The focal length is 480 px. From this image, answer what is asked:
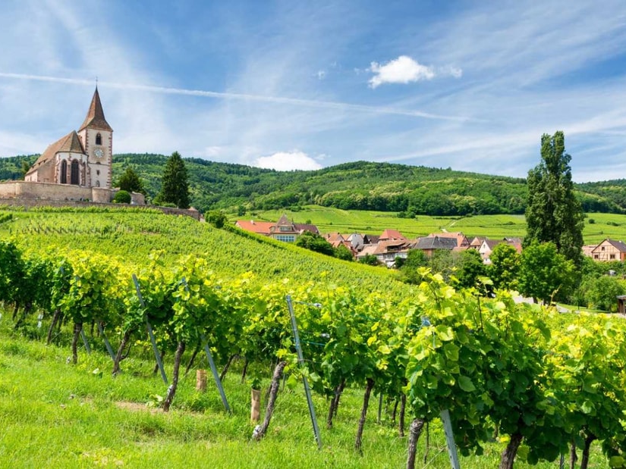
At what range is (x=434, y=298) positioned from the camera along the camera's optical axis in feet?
13.9

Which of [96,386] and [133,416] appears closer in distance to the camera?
[133,416]

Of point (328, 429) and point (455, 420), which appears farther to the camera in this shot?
point (328, 429)

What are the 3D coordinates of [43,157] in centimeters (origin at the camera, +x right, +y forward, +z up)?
(-3626, 6486, 1040)

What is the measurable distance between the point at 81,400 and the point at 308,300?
3.68 m

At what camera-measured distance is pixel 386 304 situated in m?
8.28

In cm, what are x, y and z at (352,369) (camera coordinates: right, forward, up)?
(54, 657, -184)

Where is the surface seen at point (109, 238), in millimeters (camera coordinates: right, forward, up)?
(-16754, 39716, -323)

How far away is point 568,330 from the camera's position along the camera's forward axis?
4462 millimetres

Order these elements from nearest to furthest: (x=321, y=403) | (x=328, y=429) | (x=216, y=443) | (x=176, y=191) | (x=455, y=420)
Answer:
1. (x=455, y=420)
2. (x=216, y=443)
3. (x=328, y=429)
4. (x=321, y=403)
5. (x=176, y=191)

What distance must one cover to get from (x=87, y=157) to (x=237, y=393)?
60.7m

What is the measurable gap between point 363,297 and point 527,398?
23.6ft

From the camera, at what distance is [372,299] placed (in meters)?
8.93

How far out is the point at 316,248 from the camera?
213 feet

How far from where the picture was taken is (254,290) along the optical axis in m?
8.81

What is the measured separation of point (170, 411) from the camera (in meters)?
6.98

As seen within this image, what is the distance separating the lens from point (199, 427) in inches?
253

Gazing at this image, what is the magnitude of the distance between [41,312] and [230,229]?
43749 mm

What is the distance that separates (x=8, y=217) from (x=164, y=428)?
44.7 meters

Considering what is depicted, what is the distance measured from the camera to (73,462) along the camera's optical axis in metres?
4.78

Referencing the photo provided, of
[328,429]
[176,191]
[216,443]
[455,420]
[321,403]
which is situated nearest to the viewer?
[455,420]

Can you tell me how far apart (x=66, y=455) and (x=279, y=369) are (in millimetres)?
2686

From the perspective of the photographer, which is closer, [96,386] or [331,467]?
[331,467]
